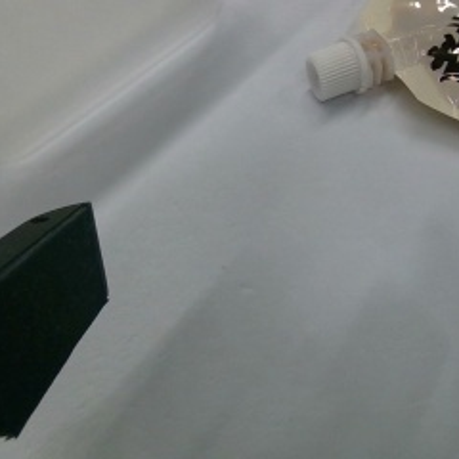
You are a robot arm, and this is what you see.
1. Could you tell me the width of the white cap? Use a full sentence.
The real width of the white cap is roughly 2 cm.
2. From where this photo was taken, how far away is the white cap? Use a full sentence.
In camera coordinates, the white cap has a depth of 14 cm.
